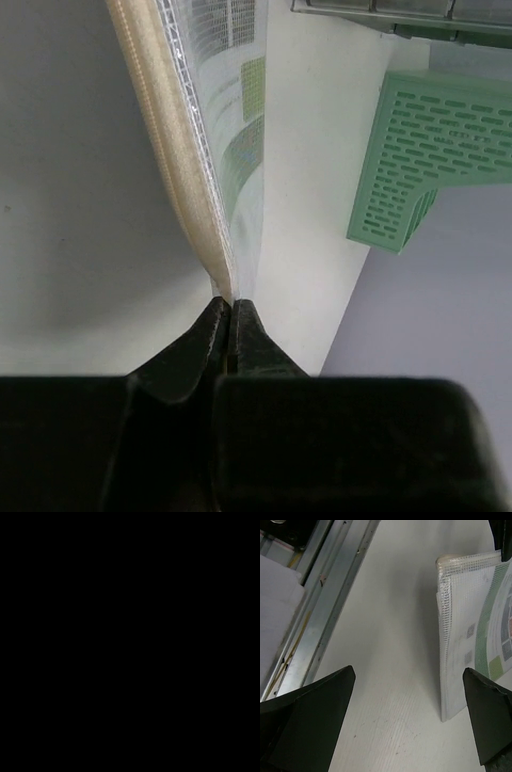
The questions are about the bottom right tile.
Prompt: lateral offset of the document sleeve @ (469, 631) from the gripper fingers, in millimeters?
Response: right: 77 millimeters

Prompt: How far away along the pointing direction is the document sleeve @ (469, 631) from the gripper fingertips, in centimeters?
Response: 11.4 centimeters

